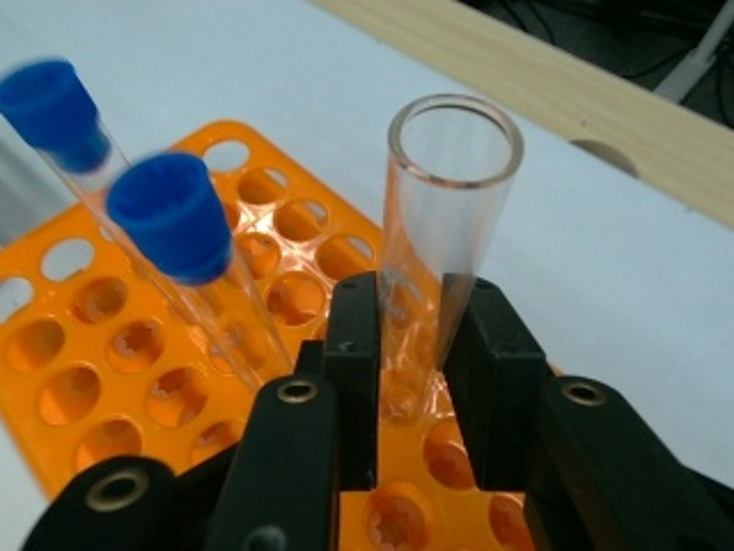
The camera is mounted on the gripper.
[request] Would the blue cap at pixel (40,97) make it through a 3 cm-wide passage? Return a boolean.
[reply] True
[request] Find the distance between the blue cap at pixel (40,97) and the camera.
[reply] ~9.4 cm
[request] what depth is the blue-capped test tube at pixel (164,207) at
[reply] ~7.5 cm
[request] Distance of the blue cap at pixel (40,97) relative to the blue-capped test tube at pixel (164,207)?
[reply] ~4.4 cm
